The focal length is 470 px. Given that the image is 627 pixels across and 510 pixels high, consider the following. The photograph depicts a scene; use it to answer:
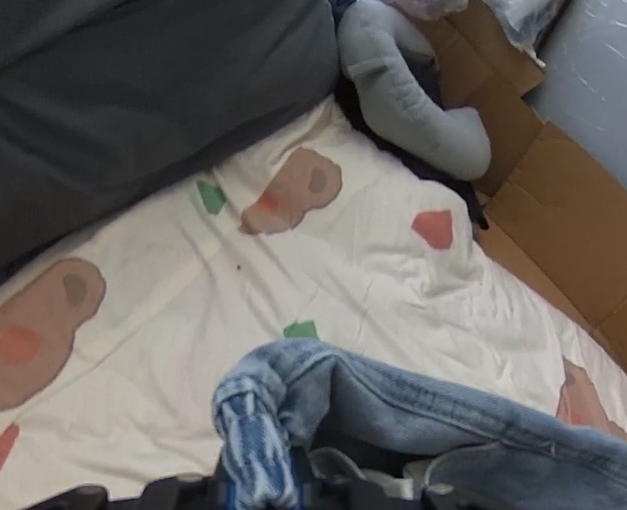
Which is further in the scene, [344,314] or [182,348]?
[344,314]

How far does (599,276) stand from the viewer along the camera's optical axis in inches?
27.43

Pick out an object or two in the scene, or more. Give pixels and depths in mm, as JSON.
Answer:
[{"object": "cream bed sheet", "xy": [164, 306], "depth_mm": 405}, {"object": "dark grey blanket", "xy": [14, 62], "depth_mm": 282}]

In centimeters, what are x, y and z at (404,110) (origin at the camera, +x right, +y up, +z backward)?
(12.0, 19.2, -57.5)

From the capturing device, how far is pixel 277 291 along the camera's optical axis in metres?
0.453

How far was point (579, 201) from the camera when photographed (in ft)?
2.258

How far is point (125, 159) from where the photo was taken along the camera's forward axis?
1.363 ft

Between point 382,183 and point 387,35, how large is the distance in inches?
8.52

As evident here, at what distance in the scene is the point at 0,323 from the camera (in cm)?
33.0

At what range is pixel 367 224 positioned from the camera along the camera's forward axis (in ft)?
1.783

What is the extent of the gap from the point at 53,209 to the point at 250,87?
0.247 metres

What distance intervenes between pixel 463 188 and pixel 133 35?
506mm

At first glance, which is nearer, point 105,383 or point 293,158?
point 105,383

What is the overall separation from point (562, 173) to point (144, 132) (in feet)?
2.116

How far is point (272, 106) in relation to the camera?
0.526m

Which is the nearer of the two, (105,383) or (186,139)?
(105,383)

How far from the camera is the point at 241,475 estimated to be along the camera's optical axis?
9.7cm

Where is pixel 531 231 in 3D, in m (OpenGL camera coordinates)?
(0.394, 0.057, -0.766)
